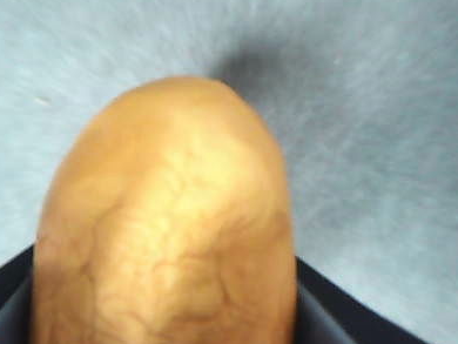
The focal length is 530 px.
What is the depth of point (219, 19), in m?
0.17
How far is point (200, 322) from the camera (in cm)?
7.9
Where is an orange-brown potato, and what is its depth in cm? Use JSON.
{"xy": [163, 287], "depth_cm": 7.8}
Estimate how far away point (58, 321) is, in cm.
8.5
